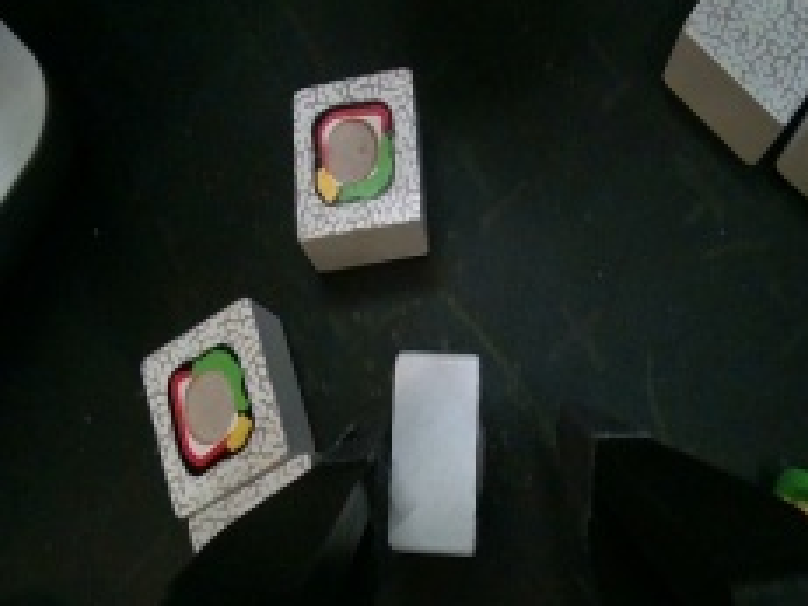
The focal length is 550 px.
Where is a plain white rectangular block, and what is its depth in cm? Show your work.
Location: (438, 453)
Endpoints: (393, 453), (480, 453)
Size in the image = 480 - 393 = 87 px
Actual size ~ 2.1 cm
Depth = focal length * actual size / size in the image = 550 * 2.1 / 87 = 13.3 cm
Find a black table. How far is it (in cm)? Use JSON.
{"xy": [592, 271], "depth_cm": 17.2}
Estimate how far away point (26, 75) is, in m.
0.165
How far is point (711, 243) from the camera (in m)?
0.170
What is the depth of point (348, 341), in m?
0.177
